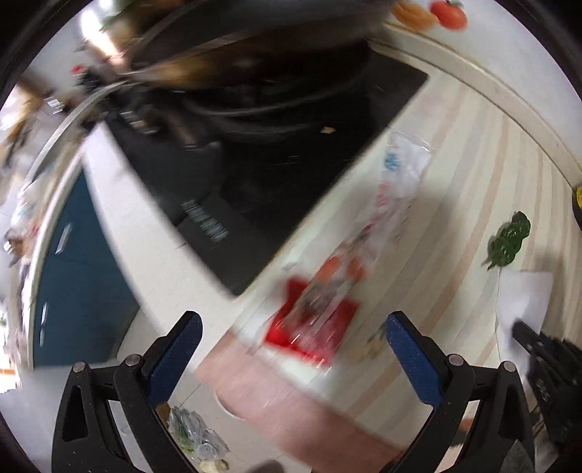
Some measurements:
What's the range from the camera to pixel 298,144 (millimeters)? 227 millimeters
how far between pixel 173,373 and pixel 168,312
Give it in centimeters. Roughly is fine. 17 centimeters
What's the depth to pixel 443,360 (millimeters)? 65 millimeters
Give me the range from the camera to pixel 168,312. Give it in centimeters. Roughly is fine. 22 centimeters
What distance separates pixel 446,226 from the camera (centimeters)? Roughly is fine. 18 centimeters
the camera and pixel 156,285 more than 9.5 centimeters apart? yes
